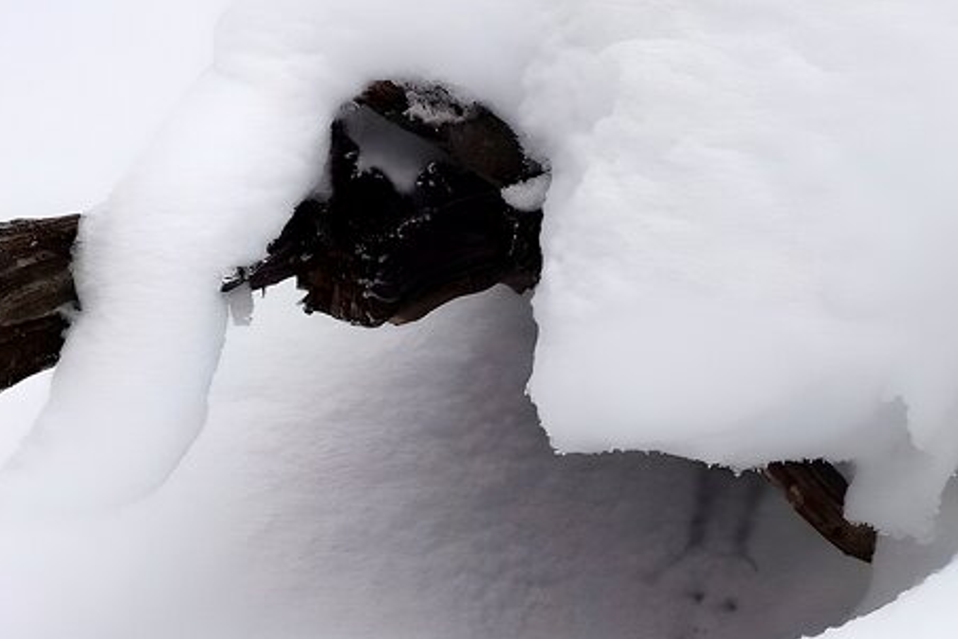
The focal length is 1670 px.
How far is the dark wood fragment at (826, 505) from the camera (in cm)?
206.8
